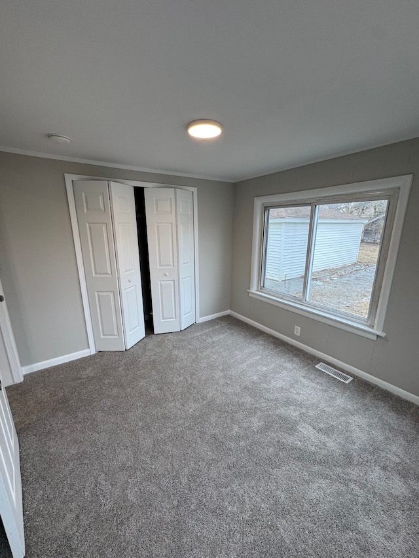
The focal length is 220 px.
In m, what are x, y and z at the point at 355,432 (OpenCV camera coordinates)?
(1.16, 1.23, 1.76)

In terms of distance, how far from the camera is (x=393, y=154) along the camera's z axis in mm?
1947

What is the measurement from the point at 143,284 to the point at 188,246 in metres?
1.16

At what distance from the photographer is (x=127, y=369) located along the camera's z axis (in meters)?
2.54

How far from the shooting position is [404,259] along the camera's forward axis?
1.98m

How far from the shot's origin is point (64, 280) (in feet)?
8.40

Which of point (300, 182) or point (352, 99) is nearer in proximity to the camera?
point (352, 99)

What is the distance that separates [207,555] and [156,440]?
0.73 metres

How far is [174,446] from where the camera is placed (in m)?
1.65

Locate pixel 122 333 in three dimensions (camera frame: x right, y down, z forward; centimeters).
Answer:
(-113, 71, 287)

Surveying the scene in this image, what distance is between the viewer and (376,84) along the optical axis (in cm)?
116

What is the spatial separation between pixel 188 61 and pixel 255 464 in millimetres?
2360

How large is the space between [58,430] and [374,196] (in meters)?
3.51

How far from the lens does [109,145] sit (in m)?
2.04

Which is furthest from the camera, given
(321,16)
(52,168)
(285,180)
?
(285,180)

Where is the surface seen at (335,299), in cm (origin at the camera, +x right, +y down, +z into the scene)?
(151, 25, 264)

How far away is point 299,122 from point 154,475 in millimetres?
2626

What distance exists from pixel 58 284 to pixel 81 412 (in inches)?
54.9

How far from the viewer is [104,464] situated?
5.00ft

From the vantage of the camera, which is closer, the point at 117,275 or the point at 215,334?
the point at 117,275

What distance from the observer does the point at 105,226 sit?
2.57 meters

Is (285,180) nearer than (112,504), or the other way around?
(112,504)

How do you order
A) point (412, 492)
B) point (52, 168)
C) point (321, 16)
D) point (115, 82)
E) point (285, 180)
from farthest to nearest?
point (285, 180), point (52, 168), point (412, 492), point (115, 82), point (321, 16)
